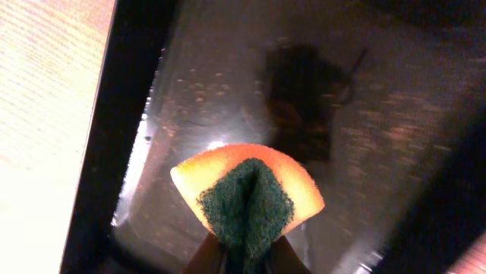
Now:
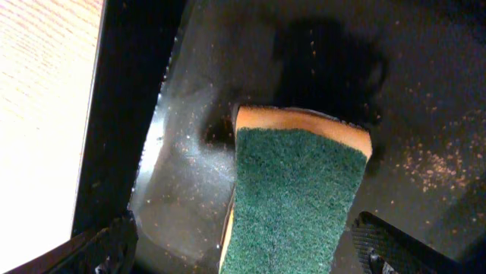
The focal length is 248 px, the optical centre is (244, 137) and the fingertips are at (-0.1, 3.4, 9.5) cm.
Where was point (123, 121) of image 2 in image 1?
[118, 118]
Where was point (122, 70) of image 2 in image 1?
[121, 74]
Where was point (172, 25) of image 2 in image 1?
[160, 41]
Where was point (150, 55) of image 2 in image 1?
[142, 68]
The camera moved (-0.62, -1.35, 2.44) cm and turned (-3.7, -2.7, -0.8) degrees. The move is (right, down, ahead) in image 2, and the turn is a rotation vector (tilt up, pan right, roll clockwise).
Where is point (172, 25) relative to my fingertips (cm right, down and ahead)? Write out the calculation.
Match in image 1: (160, 41)
Lens distortion: small
Without the rotation = (160, 41) rotated by (3.7, 2.7, 0.8) degrees = (172, 23)
Disparity in y = 23 − 25 = -2 px, too small to triangulate
Depth ≈ 10.8 cm
Right of the camera = (x − centre x) × depth ÷ focal length = (172 − 244) × 10.8 ÷ 248 = -3.1 cm
Down from the camera = (y − centre y) × depth ÷ focal length = (25 − 137) × 10.8 ÷ 248 = -4.9 cm
Offset = (right, down, depth) − fingertips = (-3.1, -4.9, 10.8) − (-0.1, 3.4, 9.5) = (-3.0, -8.3, 1.3) cm
Would the fingertips close on that exact spot? no
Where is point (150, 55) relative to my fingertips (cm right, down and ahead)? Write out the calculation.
Match in image 1: (142, 68)
Lens distortion: small
Without the rotation = (142, 68) rotated by (3.7, 2.7, 0.8) degrees = (155, 50)
Disparity in x = 155 − 150 = 5 px, too small to triangulate
Depth ≈ 10.5 cm
Right of the camera = (x − centre x) × depth ÷ focal length = (150 − 244) × 10.5 ÷ 248 = -4.0 cm
Down from the camera = (y − centre y) × depth ÷ focal length = (55 − 137) × 10.5 ÷ 248 = -3.5 cm
Offset = (right, down, depth) − fingertips = (-4.0, -3.5, 10.5) − (-0.1, 3.4, 9.5) = (-3.9, -6.9, 1.0) cm
Would the fingertips close on that exact spot? no
